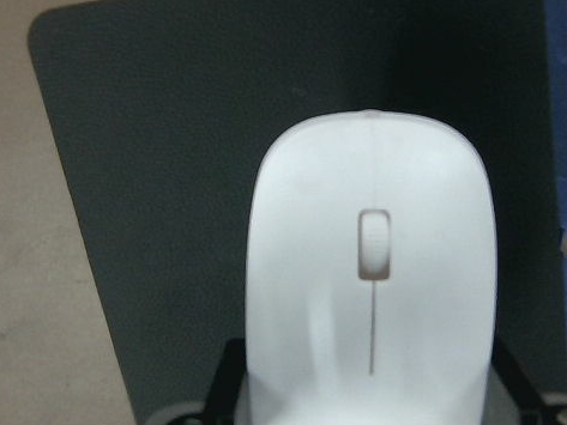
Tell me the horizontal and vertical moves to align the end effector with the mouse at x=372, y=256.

right 0.0 centimeters, then up 4.0 centimeters

